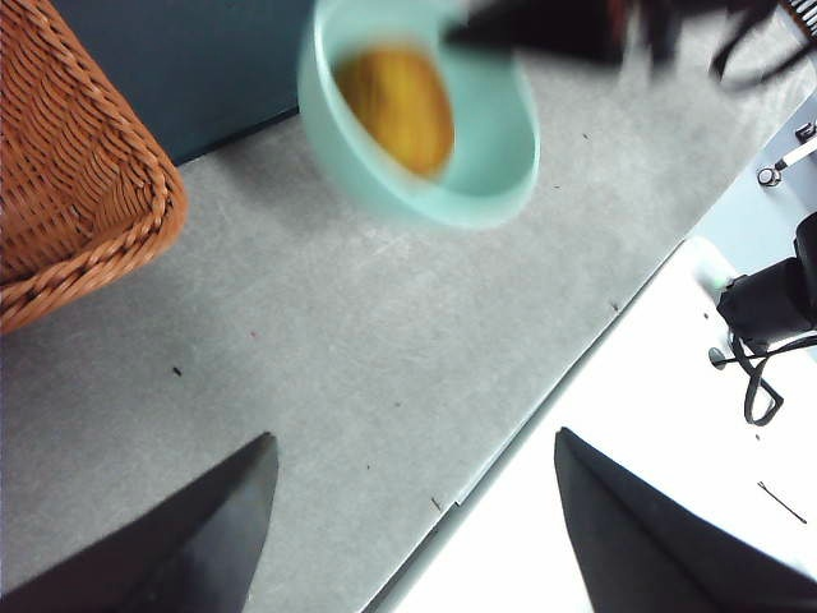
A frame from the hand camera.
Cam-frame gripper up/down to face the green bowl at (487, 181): Up
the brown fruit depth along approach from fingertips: 22.4 centimetres
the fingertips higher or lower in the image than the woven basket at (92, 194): Lower
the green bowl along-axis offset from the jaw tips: 23.1 centimetres
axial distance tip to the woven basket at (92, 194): 17.6 centimetres
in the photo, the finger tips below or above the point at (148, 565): Above
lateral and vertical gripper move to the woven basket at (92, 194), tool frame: Left by 15.7 centimetres / up by 2.4 centimetres
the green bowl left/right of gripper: Right
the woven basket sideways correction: Left by 15.7 centimetres
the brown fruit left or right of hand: Left
